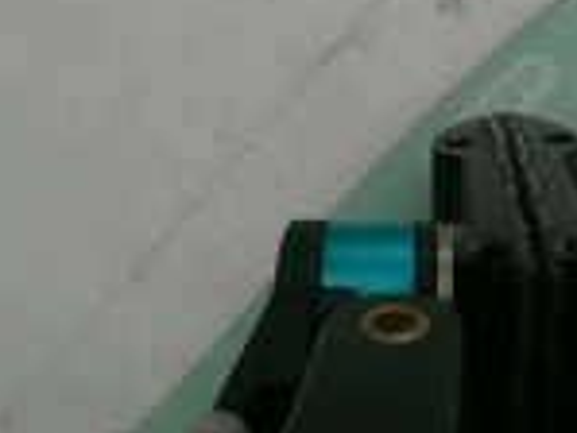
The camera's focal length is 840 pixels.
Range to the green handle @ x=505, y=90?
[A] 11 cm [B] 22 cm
A
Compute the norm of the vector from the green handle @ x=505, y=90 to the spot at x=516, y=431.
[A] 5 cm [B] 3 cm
A
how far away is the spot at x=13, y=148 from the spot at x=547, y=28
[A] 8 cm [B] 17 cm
A
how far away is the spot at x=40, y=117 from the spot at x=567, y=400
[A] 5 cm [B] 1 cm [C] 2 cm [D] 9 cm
D
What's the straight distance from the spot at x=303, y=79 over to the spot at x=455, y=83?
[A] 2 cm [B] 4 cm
A
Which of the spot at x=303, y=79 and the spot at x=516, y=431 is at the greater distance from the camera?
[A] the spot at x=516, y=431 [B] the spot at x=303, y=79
B
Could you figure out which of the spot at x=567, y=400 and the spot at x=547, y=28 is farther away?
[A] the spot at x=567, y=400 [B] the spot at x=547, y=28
B
